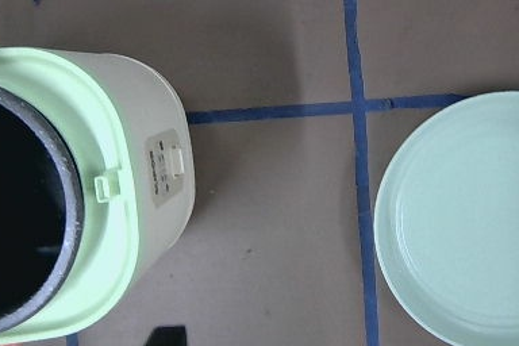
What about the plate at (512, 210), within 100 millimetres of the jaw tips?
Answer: nope
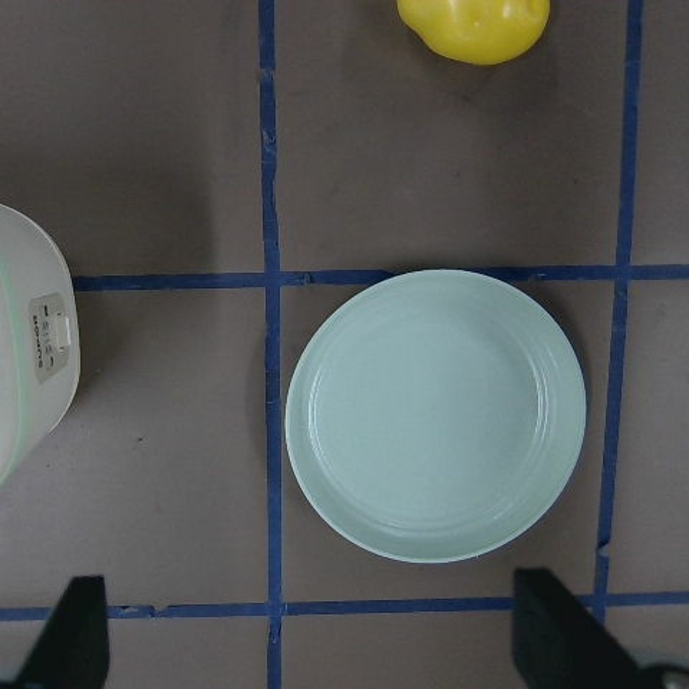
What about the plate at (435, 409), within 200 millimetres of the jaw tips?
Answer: nope
